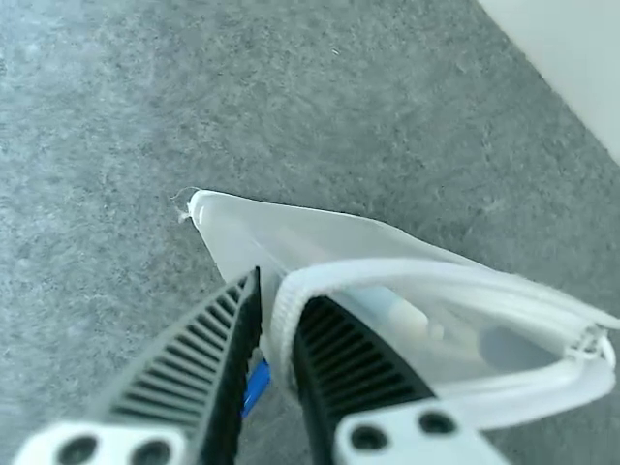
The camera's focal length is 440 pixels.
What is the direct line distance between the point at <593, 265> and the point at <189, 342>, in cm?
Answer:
Roughly 37 cm in a straight line.
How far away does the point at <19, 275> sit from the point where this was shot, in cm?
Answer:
Roughly 26 cm from the viewpoint.
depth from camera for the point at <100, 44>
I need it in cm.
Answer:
Its depth is about 29 cm.
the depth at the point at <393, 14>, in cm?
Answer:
36 cm from the camera.
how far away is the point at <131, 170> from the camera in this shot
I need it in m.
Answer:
Around 0.29 m.
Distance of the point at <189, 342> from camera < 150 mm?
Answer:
Yes.
